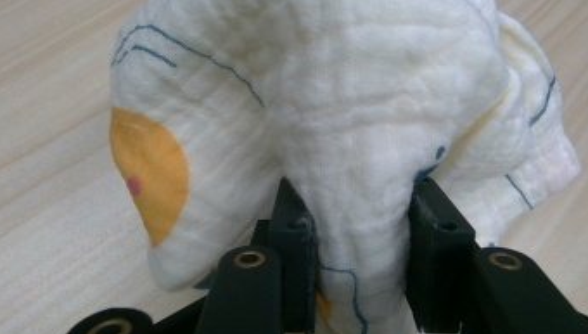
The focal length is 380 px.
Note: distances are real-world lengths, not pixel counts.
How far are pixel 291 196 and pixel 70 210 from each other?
4.56 inches

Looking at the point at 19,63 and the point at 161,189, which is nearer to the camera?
the point at 161,189

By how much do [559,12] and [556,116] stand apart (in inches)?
5.44

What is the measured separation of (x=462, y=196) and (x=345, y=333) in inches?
2.24

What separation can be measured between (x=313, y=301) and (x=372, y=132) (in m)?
0.04

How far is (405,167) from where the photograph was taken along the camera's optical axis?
8.1 cm

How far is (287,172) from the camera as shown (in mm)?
88

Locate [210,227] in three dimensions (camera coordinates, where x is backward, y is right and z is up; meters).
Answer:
(-0.100, -0.022, -0.016)

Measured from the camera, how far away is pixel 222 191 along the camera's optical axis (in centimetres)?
9.8

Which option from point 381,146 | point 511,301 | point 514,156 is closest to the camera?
point 511,301

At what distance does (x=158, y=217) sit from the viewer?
98mm

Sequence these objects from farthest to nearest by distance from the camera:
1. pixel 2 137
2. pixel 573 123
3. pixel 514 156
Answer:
pixel 573 123 > pixel 2 137 > pixel 514 156

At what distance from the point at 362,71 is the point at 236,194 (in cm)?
4.6

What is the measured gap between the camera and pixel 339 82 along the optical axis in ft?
0.25

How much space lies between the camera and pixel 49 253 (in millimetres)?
155

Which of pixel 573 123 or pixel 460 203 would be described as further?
pixel 573 123

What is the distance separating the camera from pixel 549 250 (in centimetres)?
16.8

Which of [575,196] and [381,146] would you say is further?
[575,196]

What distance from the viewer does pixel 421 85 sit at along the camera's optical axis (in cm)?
7.8

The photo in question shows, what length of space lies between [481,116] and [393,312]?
0.05m

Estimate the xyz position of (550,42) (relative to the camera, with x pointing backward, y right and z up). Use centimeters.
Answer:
(-20.5, 14.7, 7.2)

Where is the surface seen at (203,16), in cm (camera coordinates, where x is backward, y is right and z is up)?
(-8.5, -2.0, 3.3)

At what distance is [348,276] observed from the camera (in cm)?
8.3
